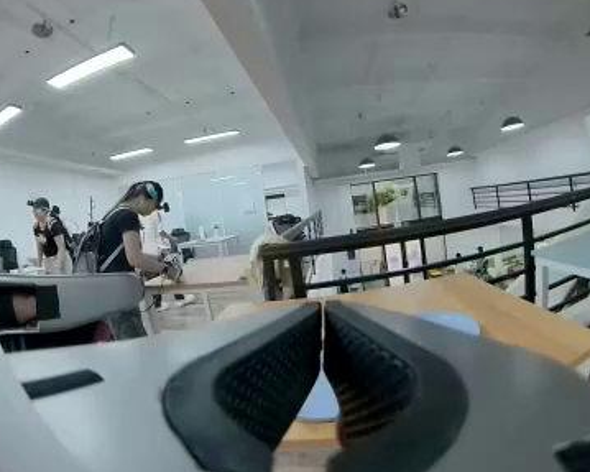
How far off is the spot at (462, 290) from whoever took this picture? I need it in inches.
35.4 inches
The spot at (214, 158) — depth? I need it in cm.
553.5 centimetres
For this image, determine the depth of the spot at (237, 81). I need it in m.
3.876 metres
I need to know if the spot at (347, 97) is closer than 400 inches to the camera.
yes
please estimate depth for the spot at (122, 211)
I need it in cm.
145.1 centimetres
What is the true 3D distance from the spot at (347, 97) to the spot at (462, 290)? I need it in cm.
469.9 centimetres
